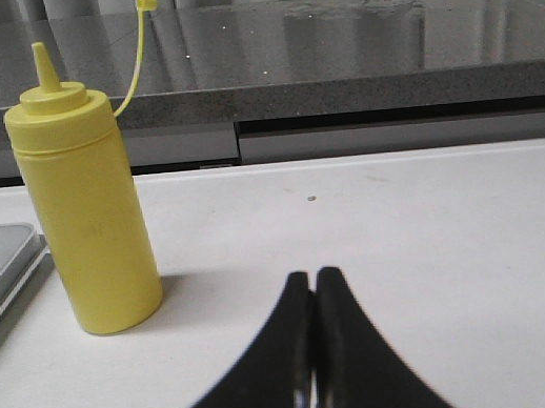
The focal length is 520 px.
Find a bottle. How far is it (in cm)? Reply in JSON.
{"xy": [62, 129], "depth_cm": 30.3}
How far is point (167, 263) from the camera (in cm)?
44.5
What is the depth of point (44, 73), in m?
0.308
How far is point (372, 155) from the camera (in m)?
0.599
